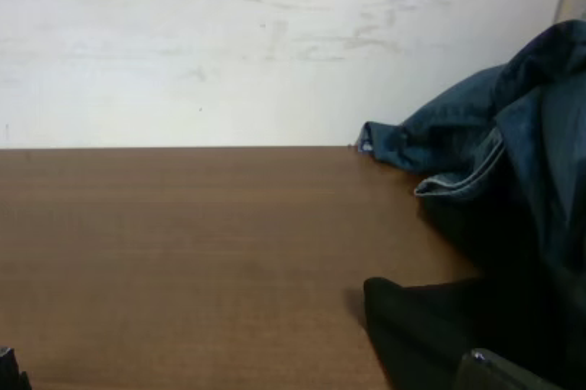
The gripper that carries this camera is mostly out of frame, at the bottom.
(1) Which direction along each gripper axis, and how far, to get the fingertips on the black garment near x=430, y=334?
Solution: Right 4.9in, down 5.2in, forward 6.6in.
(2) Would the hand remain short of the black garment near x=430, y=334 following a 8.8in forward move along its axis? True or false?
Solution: False.
